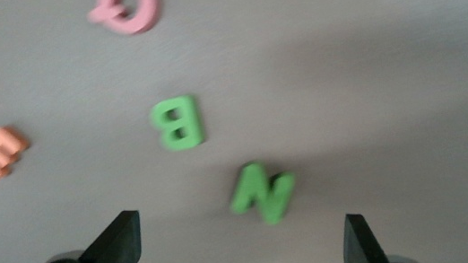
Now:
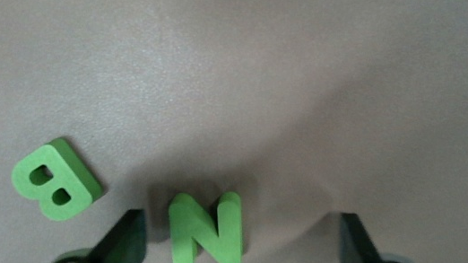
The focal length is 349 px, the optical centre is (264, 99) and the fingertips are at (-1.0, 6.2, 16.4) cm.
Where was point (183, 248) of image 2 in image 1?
[241, 199]
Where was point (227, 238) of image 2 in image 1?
[275, 201]
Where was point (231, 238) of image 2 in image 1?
[279, 203]
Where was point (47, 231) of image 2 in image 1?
[154, 154]
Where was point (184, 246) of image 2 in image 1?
[242, 198]
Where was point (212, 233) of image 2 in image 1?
[265, 195]
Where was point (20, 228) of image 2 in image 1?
[138, 148]
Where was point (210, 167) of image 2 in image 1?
[281, 152]
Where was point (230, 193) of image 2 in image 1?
[290, 172]
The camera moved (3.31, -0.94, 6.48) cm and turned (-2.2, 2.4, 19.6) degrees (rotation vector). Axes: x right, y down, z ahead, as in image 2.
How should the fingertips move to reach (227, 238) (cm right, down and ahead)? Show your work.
Match in image 1: (275, 201)
Lens distortion: small
Without the rotation = (275, 201) rotated by (2.2, -2.4, -19.6) degrees = (292, 180)
Parallax in x = 292 − 227 = 65 px
Pixels from centre = 292 − 264 = 28 px
Depth = (focal length × move right − pixels from centre × move ahead) / parallax = (349 × 3.31 − 28 × 6.48) / 65 = (1155.19 − 181.44) / 65 = 973.75 / 65 = 15.0 cm
Right of the camera = (x − centre x) × depth / focal length = (227 − 264) × 15.0 / 349 = -1.6 cm
Down from the camera = (y − centre y) × depth / focal length = (238 − 99) × 15.0 / 349 = 6.0 cm
Offset = (right, down, depth) − fingertips = (-1.6, 6.0, 15.0) − (-1.0, 6.2, 16.4) = (-0.6, -0.2, -1.4) cm
Between the fingers? yes
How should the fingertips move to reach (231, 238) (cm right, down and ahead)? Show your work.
Match in image 1: (279, 203)
Lens distortion: small
Without the rotation = (279, 203) rotated by (2.2, -2.4, -19.6) degrees = (296, 180)
Parallax in x = 296 − 231 = 65 px
Pixels from centre = 296 − 264 = 32 px
Depth = (focal length × move right − pixels from centre × move ahead) / parallax = (349 × 3.31 − 32 × 6.48) / 65 = (1155.19 − 207.36) / 65 = 947.83 / 65 = 14.6 cm
Right of the camera = (x − centre x) × depth / focal length = (231 − 264) × 14.6 / 349 = -1.4 cm
Down from the camera = (y − centre y) × depth / focal length = (238 − 99) × 14.6 / 349 = 5.8 cm
Offset = (right, down, depth) − fingertips = (-1.4, 5.8, 14.6) − (-1.0, 6.2, 16.4) = (-0.4, -0.4, -1.8) cm
Between the fingers? yes
